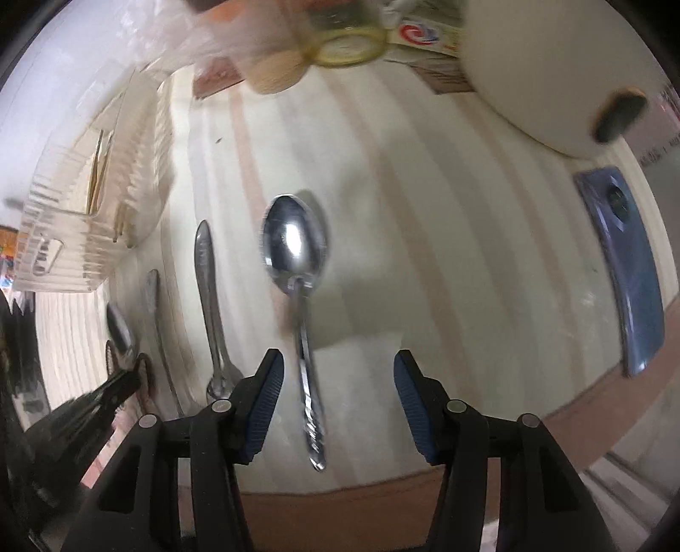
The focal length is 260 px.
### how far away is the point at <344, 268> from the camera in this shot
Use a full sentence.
The camera sees the point at <344, 268> at a depth of 144 mm.

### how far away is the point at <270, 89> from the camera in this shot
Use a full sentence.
The camera sees the point at <270, 89> at a depth of 164 mm.

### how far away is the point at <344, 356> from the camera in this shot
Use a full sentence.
The camera sees the point at <344, 356> at a depth of 139 mm.

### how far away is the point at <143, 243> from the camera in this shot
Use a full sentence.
The camera sees the point at <143, 243> at a depth of 181 mm.

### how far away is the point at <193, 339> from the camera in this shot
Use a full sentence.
The camera sees the point at <193, 339> at a depth of 160 mm.

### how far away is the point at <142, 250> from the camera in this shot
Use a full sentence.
The camera sees the point at <142, 250> at a depth of 180 mm.

